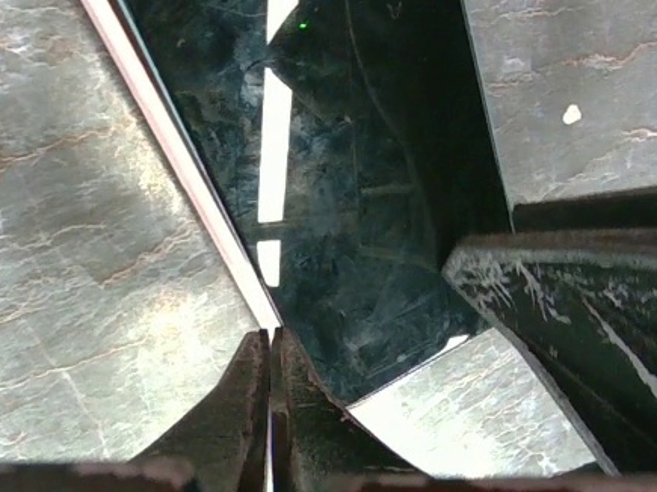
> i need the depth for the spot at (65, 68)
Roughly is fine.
Maybe 13 centimeters.
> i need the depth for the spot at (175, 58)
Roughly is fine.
Maybe 13 centimeters.
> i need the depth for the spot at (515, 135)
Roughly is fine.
Maybe 20 centimeters.
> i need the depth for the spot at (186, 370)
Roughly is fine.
Maybe 17 centimeters.
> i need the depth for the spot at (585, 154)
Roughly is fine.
Maybe 22 centimeters.
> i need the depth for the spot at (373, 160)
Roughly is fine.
Maybe 16 centimeters.
